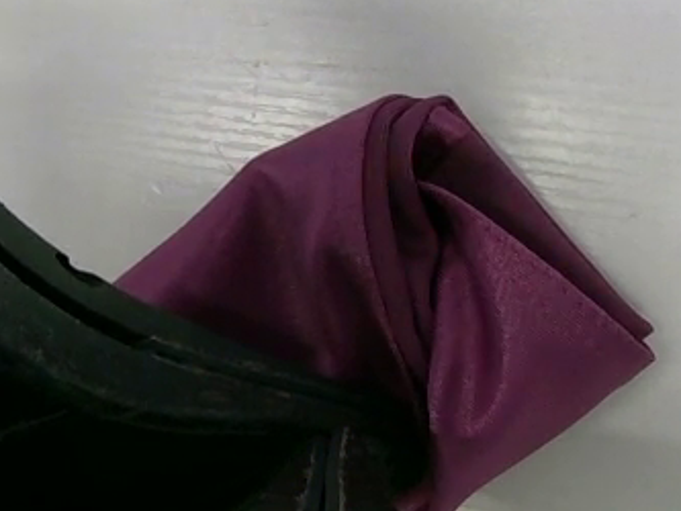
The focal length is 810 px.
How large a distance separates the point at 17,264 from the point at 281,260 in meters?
0.061

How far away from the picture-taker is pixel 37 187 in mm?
222

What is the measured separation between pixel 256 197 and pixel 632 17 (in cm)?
8.3

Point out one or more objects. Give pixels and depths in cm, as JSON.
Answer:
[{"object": "fabric", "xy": [489, 303], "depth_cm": 15.2}]

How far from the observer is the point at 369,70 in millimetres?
184

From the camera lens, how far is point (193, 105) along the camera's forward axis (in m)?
0.202

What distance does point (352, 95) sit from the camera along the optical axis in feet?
0.610

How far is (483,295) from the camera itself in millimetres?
153

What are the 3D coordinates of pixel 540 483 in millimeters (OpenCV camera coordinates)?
(44, 50, 172)

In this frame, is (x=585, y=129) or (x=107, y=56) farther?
(x=107, y=56)

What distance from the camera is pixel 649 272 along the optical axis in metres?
0.162

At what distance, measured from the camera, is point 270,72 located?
0.194m

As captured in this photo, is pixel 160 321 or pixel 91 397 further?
pixel 160 321

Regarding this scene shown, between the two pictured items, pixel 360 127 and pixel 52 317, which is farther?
pixel 360 127

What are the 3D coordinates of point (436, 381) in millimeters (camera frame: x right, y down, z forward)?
(18, 24, 150)

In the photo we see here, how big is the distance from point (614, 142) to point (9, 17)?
0.523 ft

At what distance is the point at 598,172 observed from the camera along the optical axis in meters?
0.166

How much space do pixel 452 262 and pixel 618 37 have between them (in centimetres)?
5.6
